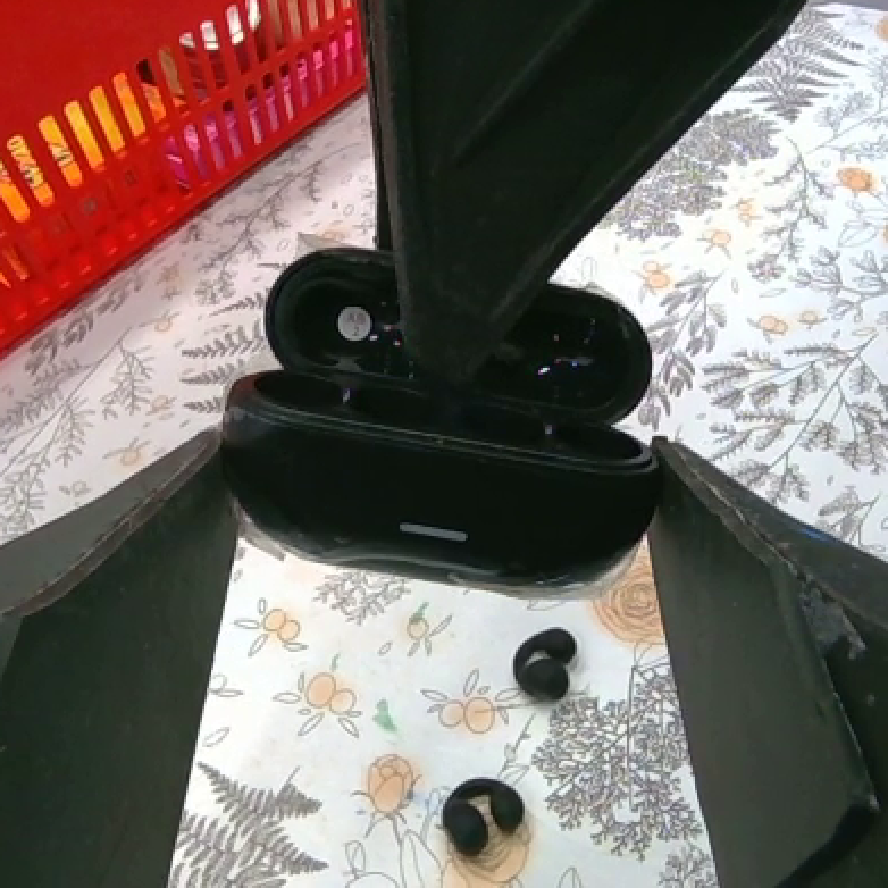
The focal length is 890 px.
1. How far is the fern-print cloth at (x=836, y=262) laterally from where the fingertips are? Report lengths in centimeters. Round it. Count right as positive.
20
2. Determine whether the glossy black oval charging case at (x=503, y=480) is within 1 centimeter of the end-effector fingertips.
nope
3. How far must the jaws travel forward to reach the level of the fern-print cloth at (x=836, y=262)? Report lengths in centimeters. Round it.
25
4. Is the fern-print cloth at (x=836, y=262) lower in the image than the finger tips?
nope
